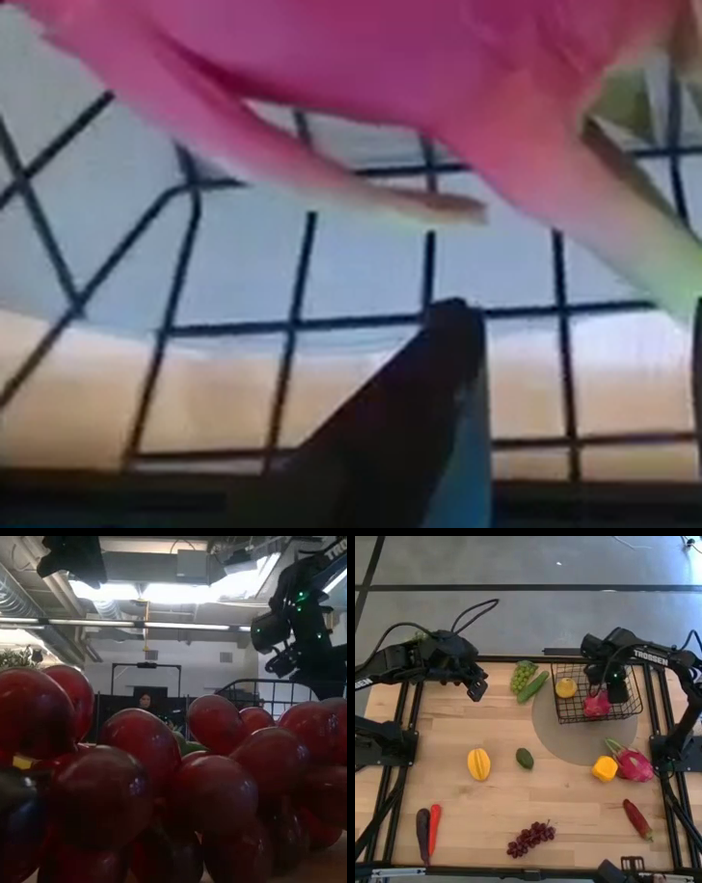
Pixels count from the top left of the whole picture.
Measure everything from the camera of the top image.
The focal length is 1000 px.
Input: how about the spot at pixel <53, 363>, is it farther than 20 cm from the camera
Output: Yes
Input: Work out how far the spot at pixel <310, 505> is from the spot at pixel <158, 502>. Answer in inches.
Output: Approx. 8.5 in
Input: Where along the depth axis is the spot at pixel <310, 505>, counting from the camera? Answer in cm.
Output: Approx. 6.6 cm
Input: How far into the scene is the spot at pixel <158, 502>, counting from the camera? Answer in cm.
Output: Approx. 27.0 cm
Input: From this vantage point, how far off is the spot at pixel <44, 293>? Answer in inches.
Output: Approx. 9.2 in
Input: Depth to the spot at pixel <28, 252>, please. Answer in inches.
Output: Approx. 8.9 in
